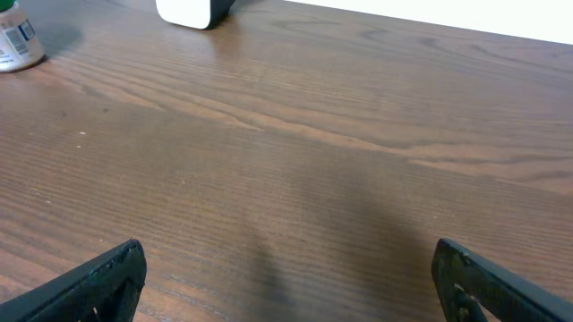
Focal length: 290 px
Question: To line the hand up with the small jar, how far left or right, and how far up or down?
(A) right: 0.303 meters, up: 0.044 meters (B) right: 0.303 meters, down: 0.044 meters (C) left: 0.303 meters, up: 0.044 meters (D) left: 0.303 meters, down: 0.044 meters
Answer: C

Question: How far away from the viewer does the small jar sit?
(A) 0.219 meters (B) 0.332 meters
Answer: B

